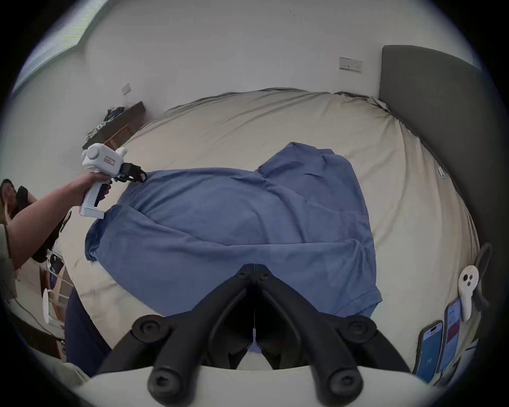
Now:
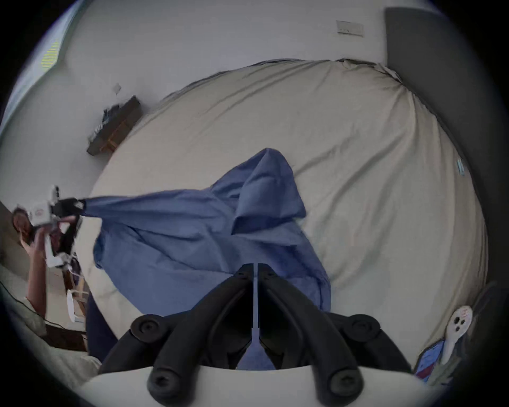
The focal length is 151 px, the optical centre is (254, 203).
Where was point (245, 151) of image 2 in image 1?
[270, 154]
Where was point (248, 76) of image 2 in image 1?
[258, 99]
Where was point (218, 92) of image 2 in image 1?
[231, 108]
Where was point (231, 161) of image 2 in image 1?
[257, 160]
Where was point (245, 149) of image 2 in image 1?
[269, 153]
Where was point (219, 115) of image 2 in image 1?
[238, 126]
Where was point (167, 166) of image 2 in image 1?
[186, 162]
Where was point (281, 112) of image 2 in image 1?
[296, 129]
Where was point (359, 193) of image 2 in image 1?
[366, 187]
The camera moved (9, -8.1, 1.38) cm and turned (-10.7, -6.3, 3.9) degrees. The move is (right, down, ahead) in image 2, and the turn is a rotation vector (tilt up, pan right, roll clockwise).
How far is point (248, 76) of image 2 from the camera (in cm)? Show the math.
In image 1: (258, 99)
Lens distortion: too large to triangulate
Depth ≈ 62.6 cm
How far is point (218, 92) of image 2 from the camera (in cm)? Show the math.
In image 1: (231, 108)
Lens distortion: too large to triangulate
Depth ≈ 59.9 cm
